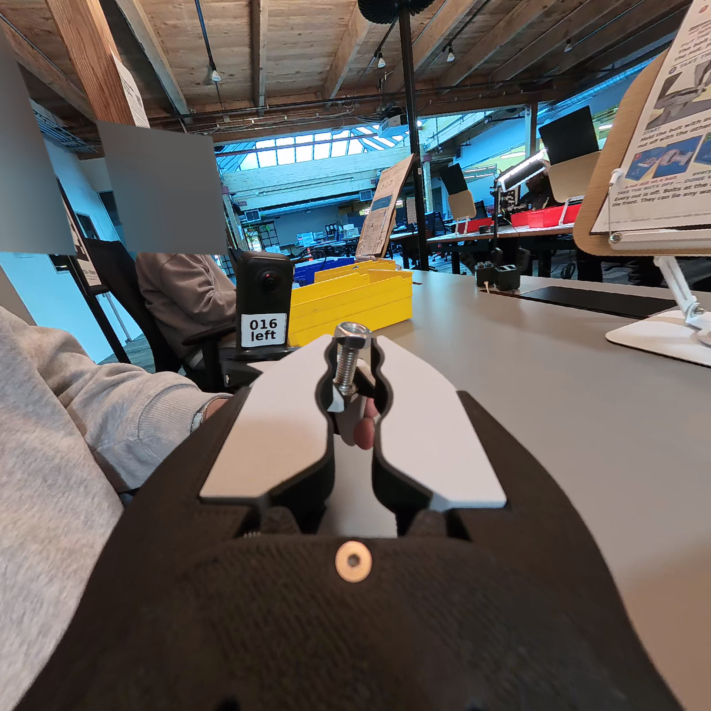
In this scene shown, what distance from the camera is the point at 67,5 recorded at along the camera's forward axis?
1.331 m

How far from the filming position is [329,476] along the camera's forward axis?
7.7 cm

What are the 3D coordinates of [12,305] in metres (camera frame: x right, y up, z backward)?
(-3.164, 0.459, -2.748)

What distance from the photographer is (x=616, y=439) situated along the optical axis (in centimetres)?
26.0

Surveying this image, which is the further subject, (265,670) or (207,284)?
(207,284)

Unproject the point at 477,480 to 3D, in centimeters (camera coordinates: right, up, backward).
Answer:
(2.8, -2.9, -6.9)

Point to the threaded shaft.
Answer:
[344, 365]

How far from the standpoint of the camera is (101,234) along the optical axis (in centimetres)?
474.4

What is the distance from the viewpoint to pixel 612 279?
2.505m

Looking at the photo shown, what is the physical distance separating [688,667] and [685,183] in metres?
0.413

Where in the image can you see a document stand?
(654, 173)

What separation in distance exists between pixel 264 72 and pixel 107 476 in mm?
5697

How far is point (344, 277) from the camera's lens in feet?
2.567

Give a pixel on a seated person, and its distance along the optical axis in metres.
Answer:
[184, 292], 1.025 metres

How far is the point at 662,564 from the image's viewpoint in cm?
17.1

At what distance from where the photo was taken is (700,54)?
317 millimetres

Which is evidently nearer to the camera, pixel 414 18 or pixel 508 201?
pixel 508 201

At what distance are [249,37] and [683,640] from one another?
18.943 feet

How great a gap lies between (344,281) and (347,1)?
4889mm

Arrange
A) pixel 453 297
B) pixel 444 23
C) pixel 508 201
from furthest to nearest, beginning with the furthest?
1. pixel 444 23
2. pixel 508 201
3. pixel 453 297
